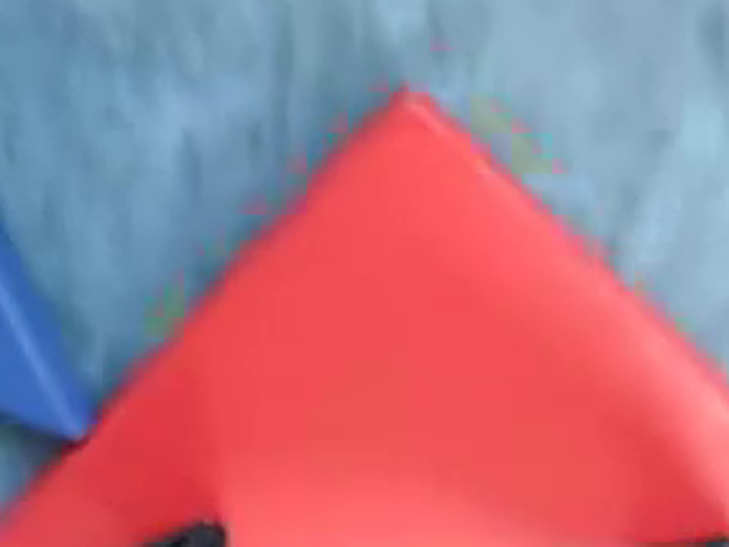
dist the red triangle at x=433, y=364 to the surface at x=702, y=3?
4.3 cm
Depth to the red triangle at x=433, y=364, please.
11.4 cm
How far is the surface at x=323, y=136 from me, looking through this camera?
11.4 cm
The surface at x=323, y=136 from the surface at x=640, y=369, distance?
3.9 cm
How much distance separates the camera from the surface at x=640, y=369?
11.5 cm
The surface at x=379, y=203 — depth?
10.9 cm
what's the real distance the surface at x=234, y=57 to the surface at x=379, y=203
2.0 cm
